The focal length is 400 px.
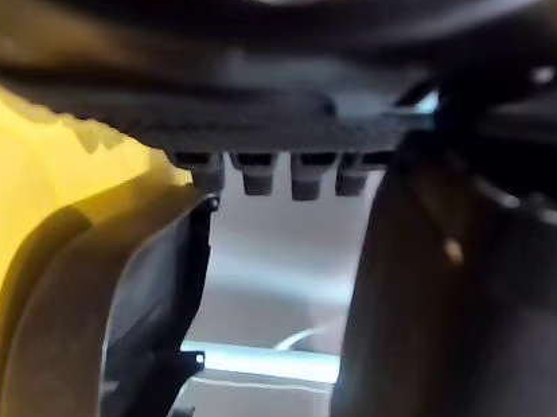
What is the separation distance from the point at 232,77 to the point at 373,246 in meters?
0.03

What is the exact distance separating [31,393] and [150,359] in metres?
0.15

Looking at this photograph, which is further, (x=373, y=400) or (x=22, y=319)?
(x=22, y=319)

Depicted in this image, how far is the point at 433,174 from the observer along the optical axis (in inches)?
2.04

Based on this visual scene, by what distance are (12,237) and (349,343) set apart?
111 mm

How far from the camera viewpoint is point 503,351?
4.3cm

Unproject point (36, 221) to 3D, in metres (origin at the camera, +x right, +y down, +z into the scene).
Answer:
(-0.078, 0.004, 0.133)

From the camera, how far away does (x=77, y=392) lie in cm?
11.6

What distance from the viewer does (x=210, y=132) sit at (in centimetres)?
7.0

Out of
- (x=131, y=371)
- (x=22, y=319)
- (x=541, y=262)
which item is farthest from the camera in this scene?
(x=131, y=371)

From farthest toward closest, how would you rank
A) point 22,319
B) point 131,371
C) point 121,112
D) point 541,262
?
point 131,371 → point 22,319 → point 121,112 → point 541,262

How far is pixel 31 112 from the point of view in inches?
5.35

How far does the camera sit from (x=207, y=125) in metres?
0.07

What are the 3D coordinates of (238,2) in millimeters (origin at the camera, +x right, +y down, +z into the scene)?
(-5, -24, 48)

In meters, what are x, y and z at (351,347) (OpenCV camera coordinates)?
(0.013, 0.024, 0.068)

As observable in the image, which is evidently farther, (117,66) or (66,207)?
(66,207)

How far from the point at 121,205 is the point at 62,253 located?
50mm

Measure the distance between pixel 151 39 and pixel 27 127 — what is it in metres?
0.11

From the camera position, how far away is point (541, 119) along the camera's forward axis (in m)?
0.05

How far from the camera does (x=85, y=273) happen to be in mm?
125

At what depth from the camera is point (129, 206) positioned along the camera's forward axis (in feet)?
0.58

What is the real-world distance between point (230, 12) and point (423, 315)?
43 mm

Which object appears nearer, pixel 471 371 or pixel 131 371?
pixel 471 371
